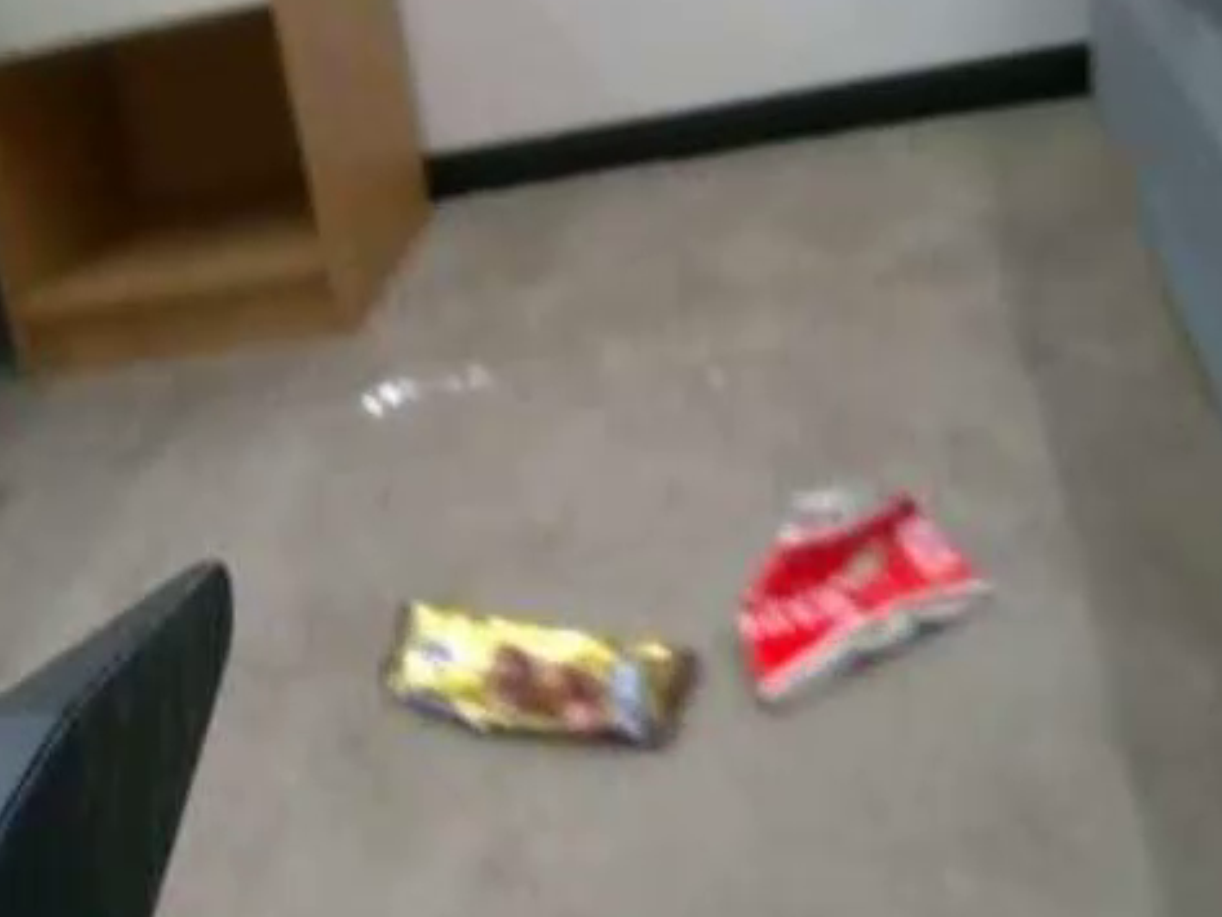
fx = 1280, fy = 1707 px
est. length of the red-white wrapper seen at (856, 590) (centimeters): 15.1
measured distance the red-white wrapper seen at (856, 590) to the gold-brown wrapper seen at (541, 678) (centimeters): 20.4
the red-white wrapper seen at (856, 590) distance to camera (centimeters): 80.7
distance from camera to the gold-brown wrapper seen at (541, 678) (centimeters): 81.6
